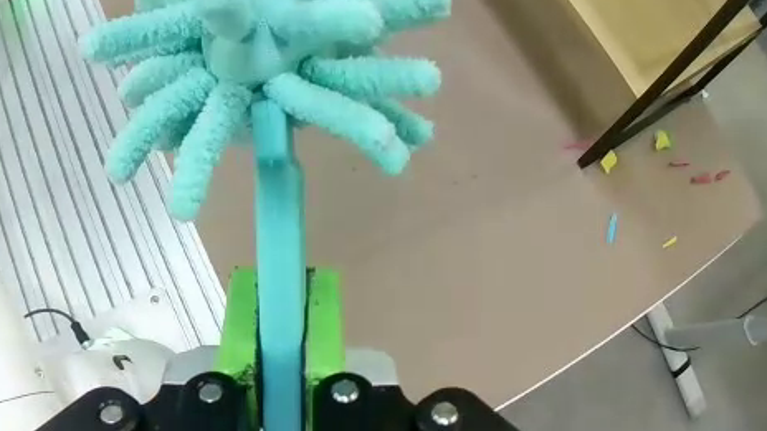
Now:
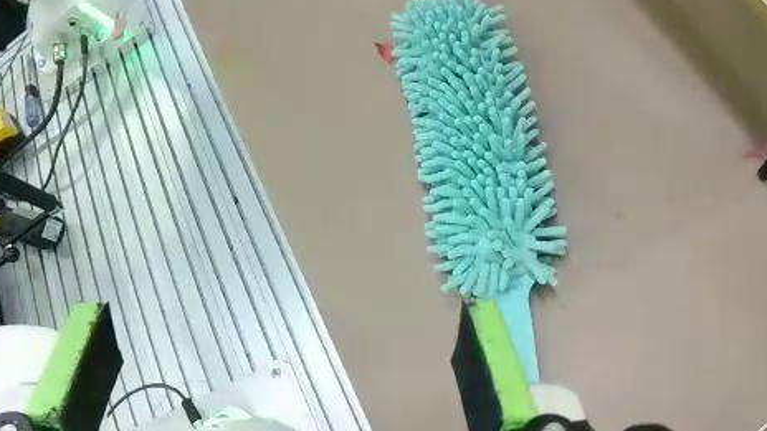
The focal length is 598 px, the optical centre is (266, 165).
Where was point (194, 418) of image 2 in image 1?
[82, 340]
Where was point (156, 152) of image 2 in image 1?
[41, 93]
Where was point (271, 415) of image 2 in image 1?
[150, 336]
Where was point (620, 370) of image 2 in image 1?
[452, 305]
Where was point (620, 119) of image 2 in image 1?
[463, 105]
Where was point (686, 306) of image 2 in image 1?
[508, 258]
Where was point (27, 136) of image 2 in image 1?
out of view
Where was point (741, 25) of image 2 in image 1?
[578, 39]
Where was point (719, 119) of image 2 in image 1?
[548, 114]
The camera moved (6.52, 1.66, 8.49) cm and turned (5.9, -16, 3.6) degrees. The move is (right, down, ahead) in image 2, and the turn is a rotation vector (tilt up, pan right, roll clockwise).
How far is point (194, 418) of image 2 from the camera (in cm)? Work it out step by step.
Same point in image 1: (82, 340)
Lens distortion: too large to triangulate
Estimated depth ≈ 61.4 cm
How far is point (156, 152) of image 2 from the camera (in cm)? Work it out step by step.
Same point in image 1: (41, 93)
Lens distortion: too large to triangulate
Estimated depth ≈ 85.5 cm
